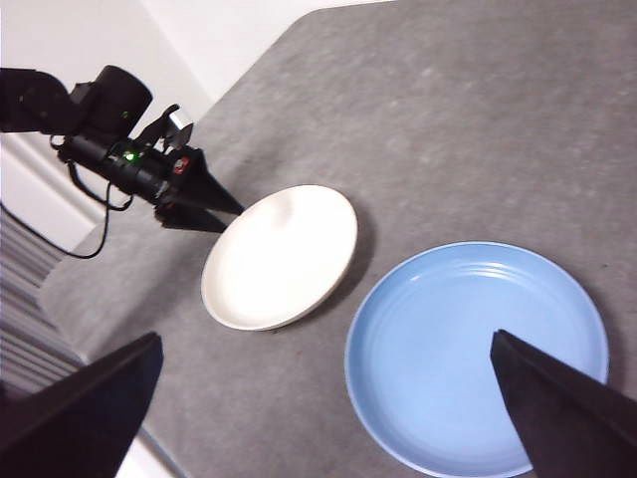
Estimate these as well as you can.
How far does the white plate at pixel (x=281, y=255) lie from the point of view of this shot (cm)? 53.7 cm
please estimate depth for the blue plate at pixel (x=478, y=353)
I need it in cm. 36.8 cm
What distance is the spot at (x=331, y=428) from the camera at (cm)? 38.7 cm
